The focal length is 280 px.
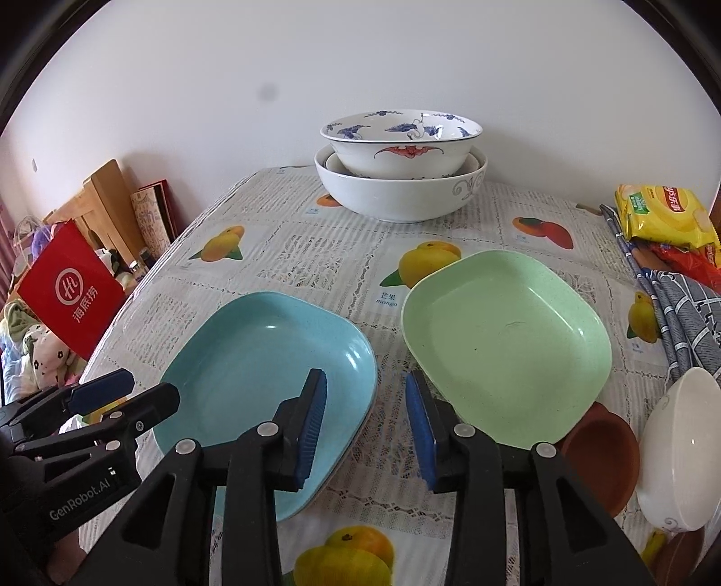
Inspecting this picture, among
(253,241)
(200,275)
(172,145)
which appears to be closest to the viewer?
(200,275)

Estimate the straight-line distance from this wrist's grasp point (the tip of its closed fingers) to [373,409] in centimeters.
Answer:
5.0

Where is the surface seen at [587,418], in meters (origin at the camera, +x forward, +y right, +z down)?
(0.118, 0.133, 0.066)

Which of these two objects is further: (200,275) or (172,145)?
(172,145)

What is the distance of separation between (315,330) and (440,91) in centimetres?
36.7

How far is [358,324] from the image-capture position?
0.21m

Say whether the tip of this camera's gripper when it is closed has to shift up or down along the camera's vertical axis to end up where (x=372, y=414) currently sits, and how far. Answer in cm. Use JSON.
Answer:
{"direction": "down", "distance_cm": 3.2}

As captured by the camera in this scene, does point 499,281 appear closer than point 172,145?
Yes

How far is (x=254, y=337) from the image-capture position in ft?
0.66

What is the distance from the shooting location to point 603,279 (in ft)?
0.70

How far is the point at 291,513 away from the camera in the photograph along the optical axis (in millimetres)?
99

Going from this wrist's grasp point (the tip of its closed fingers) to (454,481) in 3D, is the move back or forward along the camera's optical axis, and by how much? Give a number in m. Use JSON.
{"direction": "back", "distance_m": 0.066}

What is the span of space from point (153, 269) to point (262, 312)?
23.4 cm

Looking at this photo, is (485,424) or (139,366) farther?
(139,366)

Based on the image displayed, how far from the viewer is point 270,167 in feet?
1.47

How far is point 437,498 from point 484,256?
181 mm

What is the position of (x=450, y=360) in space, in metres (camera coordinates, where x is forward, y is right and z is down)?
(0.187, 0.059, 0.037)

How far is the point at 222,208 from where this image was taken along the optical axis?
369 mm

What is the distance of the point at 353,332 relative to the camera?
6.49 inches

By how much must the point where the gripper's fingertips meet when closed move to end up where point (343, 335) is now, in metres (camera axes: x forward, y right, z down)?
(0.045, -0.016, -0.019)

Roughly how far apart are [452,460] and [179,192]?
76.1 centimetres

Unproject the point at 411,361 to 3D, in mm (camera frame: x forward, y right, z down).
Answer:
(190, 32, 38)

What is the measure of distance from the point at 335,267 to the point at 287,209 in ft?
0.47

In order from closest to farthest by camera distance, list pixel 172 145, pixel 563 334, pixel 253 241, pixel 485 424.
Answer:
1. pixel 485 424
2. pixel 563 334
3. pixel 253 241
4. pixel 172 145

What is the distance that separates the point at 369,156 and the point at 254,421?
23.8cm

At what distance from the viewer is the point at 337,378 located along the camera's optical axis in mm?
174

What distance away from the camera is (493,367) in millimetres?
179
